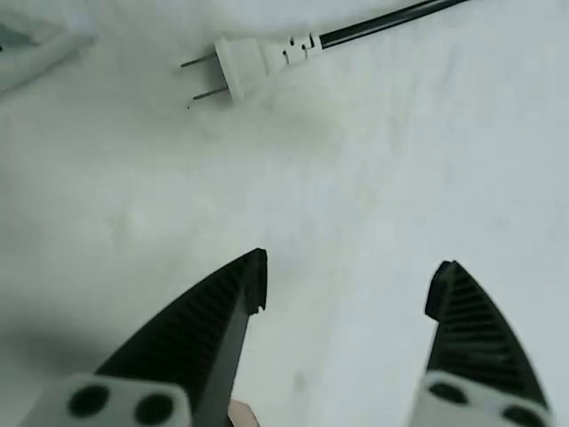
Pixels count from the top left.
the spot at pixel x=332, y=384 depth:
22 cm.
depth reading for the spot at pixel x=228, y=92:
17 cm.
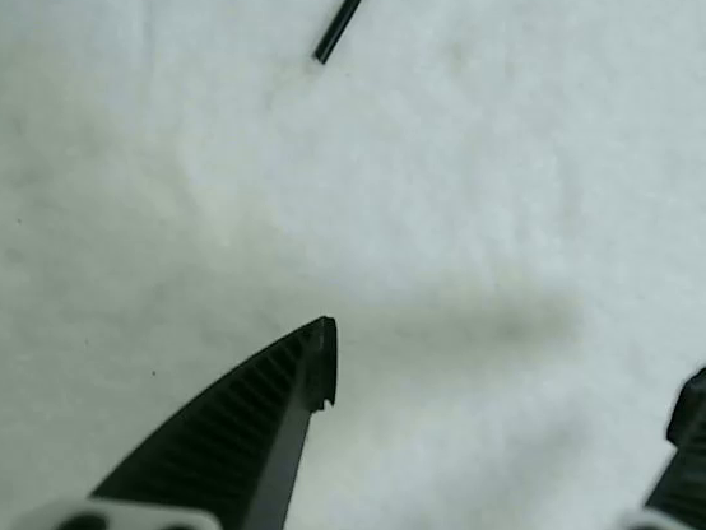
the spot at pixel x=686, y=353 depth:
14 cm.
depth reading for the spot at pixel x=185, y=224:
14 cm.
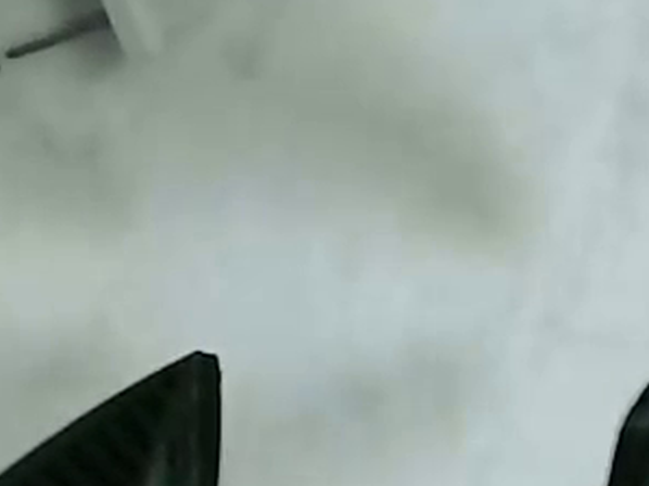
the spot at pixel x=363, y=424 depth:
16 cm.
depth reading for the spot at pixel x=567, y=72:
14 cm.
